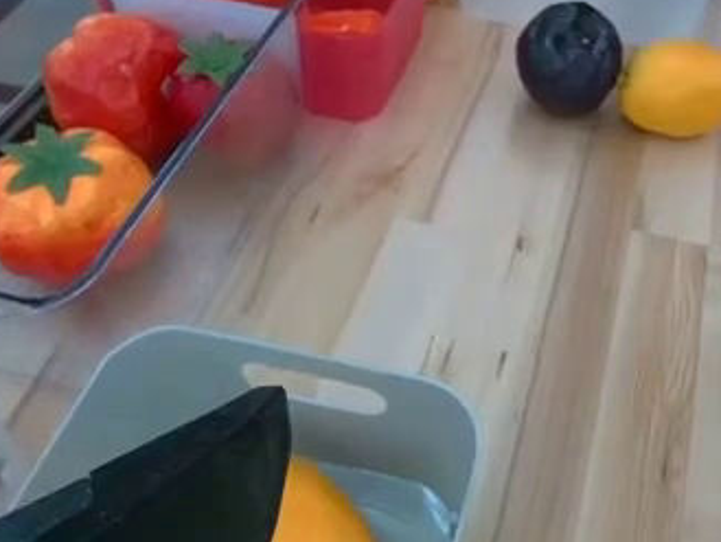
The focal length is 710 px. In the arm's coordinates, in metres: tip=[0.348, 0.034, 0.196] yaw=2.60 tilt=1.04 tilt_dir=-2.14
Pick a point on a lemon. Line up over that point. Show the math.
Lemon: at (680, 91)
Spot straight below the gripper: below the image
Offset right in the image ≈ 0.123 m
Offset up in the image ≈ 0.309 m
Image right, in the arm's axes = (cos(yaw), sin(yaw)) = (cos(2.60), sin(2.60)) = (-0.857, 0.516)
Image up, in the arm's axes = (-sin(yaw), cos(yaw)) = (-0.516, -0.857)
Move = offset right · image right + offset up · image up = 0.123 · (-0.857, 0.516) + 0.309 · (-0.516, -0.857) = (-0.265, -0.201) m
Target = tip + move = (0.348, 0.034) + (-0.265, -0.201) = (0.083, -0.167) m
Length of the move = √((-0.265)² + (-0.201)²) = 0.333 m
Already lined up (within 0.02 m)? 0.333 ≥ 0.02, so no
